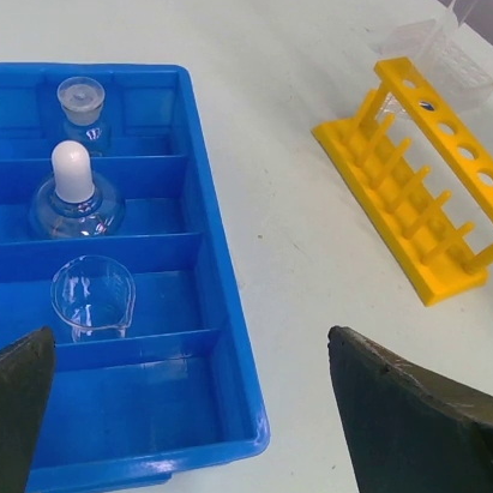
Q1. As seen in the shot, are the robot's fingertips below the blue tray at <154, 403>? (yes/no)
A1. No

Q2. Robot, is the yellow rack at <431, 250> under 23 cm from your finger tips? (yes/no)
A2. No

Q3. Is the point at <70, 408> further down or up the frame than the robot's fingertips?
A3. Down

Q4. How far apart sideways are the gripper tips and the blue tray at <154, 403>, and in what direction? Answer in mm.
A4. Left by 31 mm

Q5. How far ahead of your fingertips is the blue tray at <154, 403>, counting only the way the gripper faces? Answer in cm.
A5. Roughly 8 cm

